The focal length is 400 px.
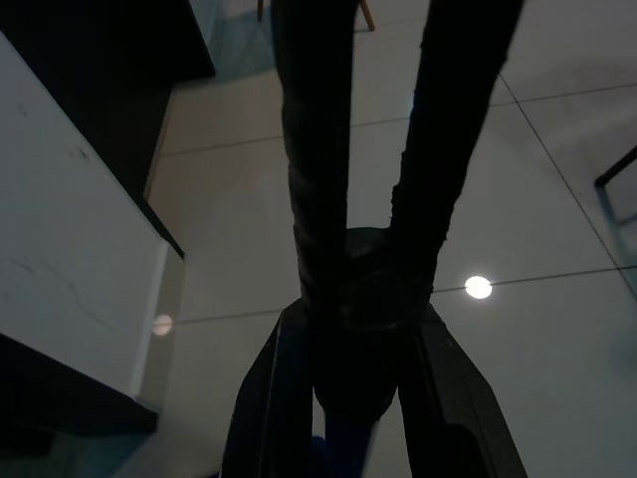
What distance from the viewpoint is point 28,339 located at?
465 millimetres

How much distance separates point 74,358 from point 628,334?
0.90m

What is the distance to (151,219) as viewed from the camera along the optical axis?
78.9cm

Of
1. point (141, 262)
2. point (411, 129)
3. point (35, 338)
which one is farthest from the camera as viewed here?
point (141, 262)

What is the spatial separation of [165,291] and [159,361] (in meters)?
0.14

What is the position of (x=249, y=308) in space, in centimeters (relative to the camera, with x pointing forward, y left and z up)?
(80.1, 14.0, -15.7)

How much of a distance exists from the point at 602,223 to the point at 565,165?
157 mm

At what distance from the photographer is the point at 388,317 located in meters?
0.07

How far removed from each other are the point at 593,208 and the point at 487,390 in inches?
36.85

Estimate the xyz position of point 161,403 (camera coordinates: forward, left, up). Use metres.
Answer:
(0.729, 0.291, -0.322)

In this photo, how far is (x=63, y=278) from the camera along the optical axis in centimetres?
53.2

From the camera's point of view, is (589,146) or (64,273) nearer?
(64,273)

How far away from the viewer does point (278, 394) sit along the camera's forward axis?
6.9 cm

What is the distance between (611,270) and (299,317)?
0.89 meters

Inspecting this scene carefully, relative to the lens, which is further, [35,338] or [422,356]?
[35,338]

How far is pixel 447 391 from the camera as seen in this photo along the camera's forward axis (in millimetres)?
68

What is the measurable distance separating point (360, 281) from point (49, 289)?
56.5 centimetres

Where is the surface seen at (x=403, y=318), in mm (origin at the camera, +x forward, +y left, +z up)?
(67, -14, -15)

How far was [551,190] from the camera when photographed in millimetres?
859

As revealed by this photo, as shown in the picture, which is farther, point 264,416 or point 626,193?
point 626,193

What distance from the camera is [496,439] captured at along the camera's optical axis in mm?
63

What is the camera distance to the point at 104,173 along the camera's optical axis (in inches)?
26.04

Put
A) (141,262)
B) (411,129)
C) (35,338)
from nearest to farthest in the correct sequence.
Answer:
(411,129), (35,338), (141,262)
